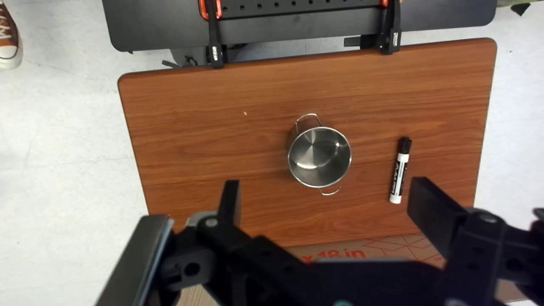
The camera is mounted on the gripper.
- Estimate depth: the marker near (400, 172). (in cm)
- ~55.0 cm
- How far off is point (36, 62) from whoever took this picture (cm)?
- ~123.4 cm
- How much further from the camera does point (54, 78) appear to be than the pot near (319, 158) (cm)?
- ~71.7 cm
